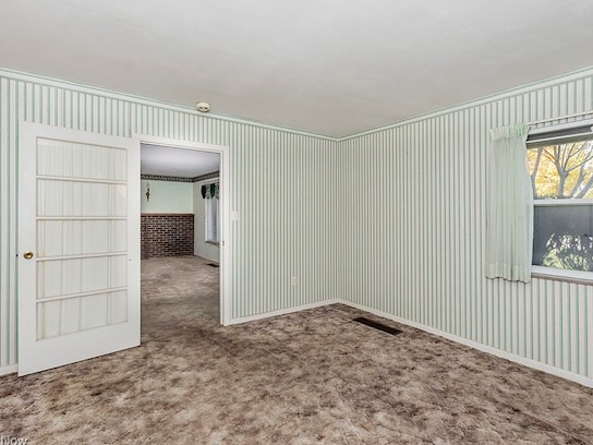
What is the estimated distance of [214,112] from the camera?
392 cm

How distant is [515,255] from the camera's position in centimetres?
294

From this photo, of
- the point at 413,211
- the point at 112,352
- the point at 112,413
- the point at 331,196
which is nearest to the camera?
the point at 112,413

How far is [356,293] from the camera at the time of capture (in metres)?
4.75

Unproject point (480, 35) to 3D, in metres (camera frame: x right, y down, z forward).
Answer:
(1.19, -1.21, 2.11)

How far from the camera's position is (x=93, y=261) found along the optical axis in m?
3.28

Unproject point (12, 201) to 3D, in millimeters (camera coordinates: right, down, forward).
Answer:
(-2357, -178, 2957)

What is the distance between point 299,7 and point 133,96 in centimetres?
223

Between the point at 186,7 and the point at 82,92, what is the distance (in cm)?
183

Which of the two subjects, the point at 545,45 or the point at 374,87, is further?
the point at 374,87

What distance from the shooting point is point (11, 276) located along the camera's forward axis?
2962mm

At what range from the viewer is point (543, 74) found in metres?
2.63

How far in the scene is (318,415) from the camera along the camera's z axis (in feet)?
7.35

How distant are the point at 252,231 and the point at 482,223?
2.62 m

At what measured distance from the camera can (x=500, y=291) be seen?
123 inches

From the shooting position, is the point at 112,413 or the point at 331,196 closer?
the point at 112,413

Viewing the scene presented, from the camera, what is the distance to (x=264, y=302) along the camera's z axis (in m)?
4.39

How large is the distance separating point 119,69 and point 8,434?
8.55ft

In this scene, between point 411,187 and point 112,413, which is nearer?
point 112,413

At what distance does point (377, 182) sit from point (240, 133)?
187 cm

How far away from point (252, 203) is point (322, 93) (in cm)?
166

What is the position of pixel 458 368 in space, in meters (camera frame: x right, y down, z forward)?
(1.41, 1.27, 2.87)

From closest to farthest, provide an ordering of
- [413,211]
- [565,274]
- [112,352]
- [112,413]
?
1. [112,413]
2. [565,274]
3. [112,352]
4. [413,211]
